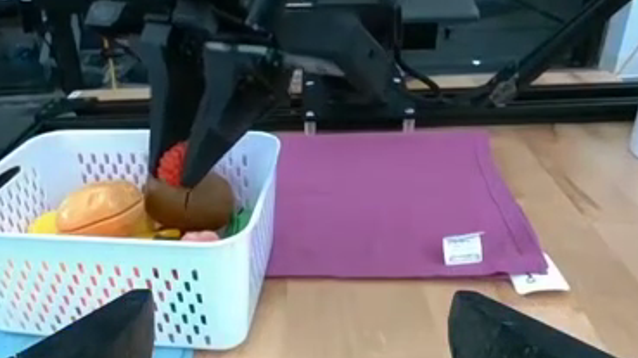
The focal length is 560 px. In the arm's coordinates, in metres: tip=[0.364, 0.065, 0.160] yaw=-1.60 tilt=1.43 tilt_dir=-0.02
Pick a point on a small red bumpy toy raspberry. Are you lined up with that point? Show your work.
Small red bumpy toy raspberry: at (170, 168)
Going straight down, the gripper lands: below the picture
Error right in the picture ≈ -0.064 m
Error up in the picture ≈ 0.212 m
Picture right, in the arm's axes = (cos(yaw), sin(yaw)) = (cos(-1.60), sin(-1.60)) = (-0.029, -1.000)
Picture up, in the arm's axes = (-sin(yaw), cos(yaw)) = (1.000, -0.029)
Move = error right × picture right + error up × picture up = -0.064 × (-0.029, -1.000) + 0.212 × (1.000, -0.029) = (0.214, 0.058) m
Goal = tip + move = (0.364, 0.065) + (0.214, 0.058) = (0.578, 0.123) m
Distance to move = √(0.214² + 0.058²) = 0.222 m
Lined up (within 0.02 m)? 0.222 ≥ 0.02, so no
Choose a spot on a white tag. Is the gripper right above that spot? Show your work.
White tag: at (462, 246)
Going straight down, the gripper lands: below the picture
Error right in the picture ≈ 0.124 m
Error up in the picture ≈ 0.251 m
Picture right, in the arm's axes = (cos(yaw), sin(yaw)) = (cos(-1.60), sin(-1.60)) = (-0.029, -1.000)
Picture up, in the arm's axes = (-sin(yaw), cos(yaw)) = (1.000, -0.029)
Move = error right × picture right + error up × picture up = 0.124 × (-0.029, -1.000) + 0.251 × (1.000, -0.029) = (0.247, -0.131) m
Goal = tip + move = (0.364, 0.065) + (0.247, -0.131) = (0.611, -0.066) m
Distance to move = √(0.247² + (-0.131)²) = 0.280 m
Lined up (within 0.02 m)? 0.280 ≥ 0.02, so no
